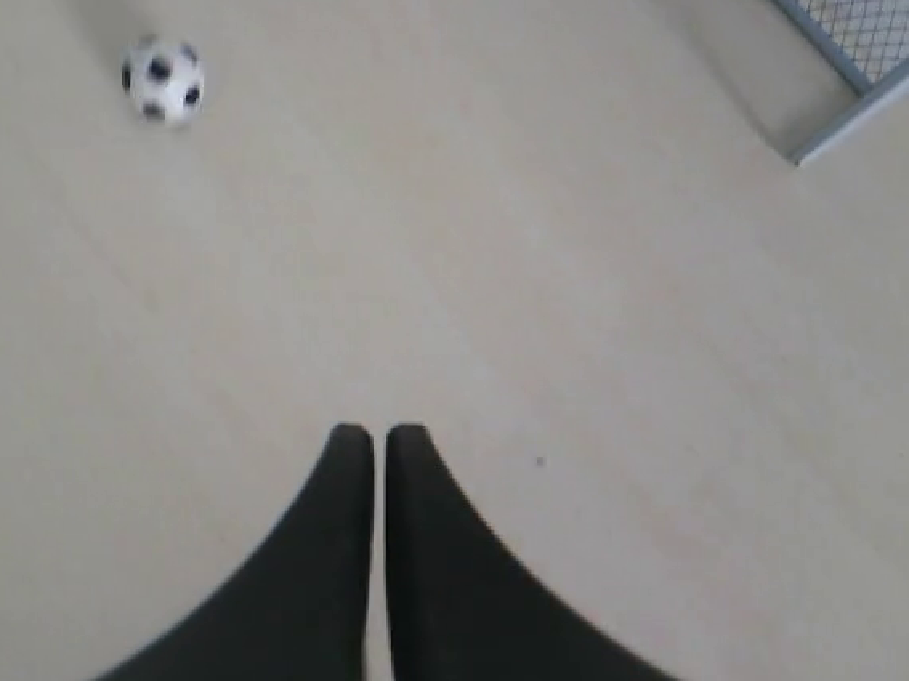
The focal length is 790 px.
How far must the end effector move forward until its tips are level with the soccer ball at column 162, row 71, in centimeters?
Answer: That'd be 28.9 cm.
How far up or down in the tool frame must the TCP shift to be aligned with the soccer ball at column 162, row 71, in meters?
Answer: Move 0.028 m up.
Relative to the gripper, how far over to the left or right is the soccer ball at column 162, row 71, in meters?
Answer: 0.107 m to the left, approximately.
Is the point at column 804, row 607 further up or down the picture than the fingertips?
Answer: In the picture, the point at column 804, row 607 appears further down.
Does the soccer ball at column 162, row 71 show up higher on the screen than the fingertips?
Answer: Yes.
